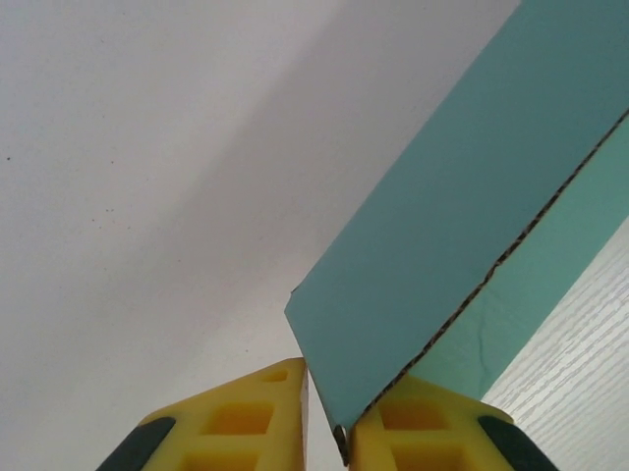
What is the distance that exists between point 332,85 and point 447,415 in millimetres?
172

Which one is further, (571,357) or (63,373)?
(63,373)

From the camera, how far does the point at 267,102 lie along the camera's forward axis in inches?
7.95

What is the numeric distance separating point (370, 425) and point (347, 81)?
0.570 ft

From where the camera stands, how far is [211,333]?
204 millimetres

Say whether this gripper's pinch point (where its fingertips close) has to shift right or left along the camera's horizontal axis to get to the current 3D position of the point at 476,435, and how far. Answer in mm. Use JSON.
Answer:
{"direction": "right", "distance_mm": 23}

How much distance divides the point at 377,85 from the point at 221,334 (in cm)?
15.2

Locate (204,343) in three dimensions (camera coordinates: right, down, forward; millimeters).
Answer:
(-57, 58, 204)

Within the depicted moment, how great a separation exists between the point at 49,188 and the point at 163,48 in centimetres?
10.3

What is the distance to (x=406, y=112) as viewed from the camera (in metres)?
0.193

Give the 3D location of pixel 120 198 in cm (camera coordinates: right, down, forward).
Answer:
(-10.6, -2.0, 21.2)

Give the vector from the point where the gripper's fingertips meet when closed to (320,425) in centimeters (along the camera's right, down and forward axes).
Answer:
(0.3, 6.2, 10.2)

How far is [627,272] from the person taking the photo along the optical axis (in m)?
0.177

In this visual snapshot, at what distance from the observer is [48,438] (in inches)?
8.50

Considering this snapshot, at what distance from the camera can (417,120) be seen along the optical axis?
0.629 ft

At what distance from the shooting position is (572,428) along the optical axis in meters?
0.179

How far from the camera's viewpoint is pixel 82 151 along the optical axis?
0.707ft

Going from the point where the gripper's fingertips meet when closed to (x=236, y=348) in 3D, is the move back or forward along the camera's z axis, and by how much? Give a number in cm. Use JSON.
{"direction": "forward", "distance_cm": 10.9}

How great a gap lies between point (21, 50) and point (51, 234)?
0.356 feet

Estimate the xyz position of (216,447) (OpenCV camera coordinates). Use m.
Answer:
(-0.014, 0.032, 0.058)

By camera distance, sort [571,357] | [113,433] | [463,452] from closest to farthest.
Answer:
[463,452] → [571,357] → [113,433]

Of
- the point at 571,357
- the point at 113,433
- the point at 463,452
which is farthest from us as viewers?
the point at 113,433

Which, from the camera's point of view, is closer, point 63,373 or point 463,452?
point 463,452

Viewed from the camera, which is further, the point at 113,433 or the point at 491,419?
the point at 113,433

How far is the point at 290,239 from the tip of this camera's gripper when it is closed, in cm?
11.2

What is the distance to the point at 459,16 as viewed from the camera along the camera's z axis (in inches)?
7.49

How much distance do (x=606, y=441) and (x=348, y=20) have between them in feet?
0.781
